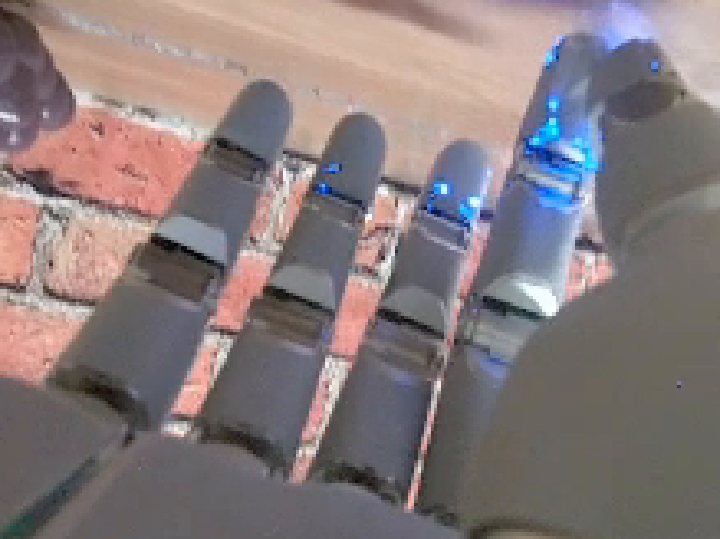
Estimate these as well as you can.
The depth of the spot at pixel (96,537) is 6.5 centimeters.
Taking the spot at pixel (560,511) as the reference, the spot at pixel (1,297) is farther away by 48.2 centimeters.
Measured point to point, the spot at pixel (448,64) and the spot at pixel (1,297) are 42.6 centimeters apart.
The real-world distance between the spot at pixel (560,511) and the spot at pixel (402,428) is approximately 6.8 centimeters.
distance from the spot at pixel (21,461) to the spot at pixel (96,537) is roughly 1.2 centimeters
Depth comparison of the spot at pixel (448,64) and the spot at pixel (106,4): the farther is the spot at pixel (106,4).
